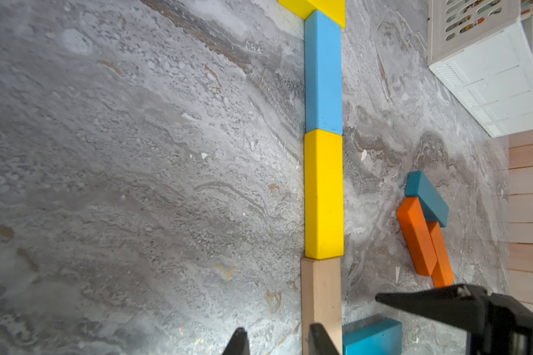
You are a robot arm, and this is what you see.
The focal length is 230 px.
Are my finger tips less than 7 centimetres off from the long yellow block at column 324, row 143?
A. No B. Yes
Answer: A
how far ahead along the gripper direction is the orange block at column 411, row 219
A. 15.0 centimetres B. 24.5 centimetres C. 9.2 centimetres
Answer: A
In the image from the wrist camera, what shift lines the gripper up on the blue block at column 324, row 104?
A. left 3.3 centimetres, then down 7.5 centimetres B. right 3.3 centimetres, then down 7.5 centimetres C. left 3.3 centimetres, then up 7.5 centimetres D. right 3.3 centimetres, then up 7.5 centimetres
Answer: D
Horizontal alignment with the orange block at column 411, row 219 requires moving which way, left or right?
A. right B. left
Answer: A
